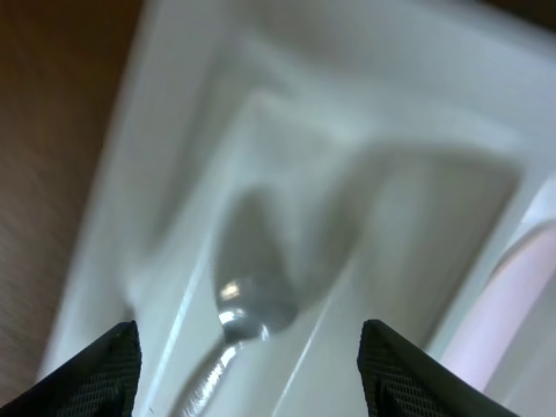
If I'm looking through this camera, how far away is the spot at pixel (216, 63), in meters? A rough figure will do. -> That's 0.13 meters.
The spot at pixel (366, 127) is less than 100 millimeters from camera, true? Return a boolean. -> false
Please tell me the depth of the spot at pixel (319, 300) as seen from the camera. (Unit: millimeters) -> The spot at pixel (319, 300) sits about 148 millimeters away.
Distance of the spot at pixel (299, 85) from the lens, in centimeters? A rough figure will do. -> Around 13 centimeters.
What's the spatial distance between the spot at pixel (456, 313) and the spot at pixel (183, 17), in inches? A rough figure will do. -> approx 6 inches
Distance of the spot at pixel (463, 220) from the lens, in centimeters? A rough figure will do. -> That's 14 centimeters.
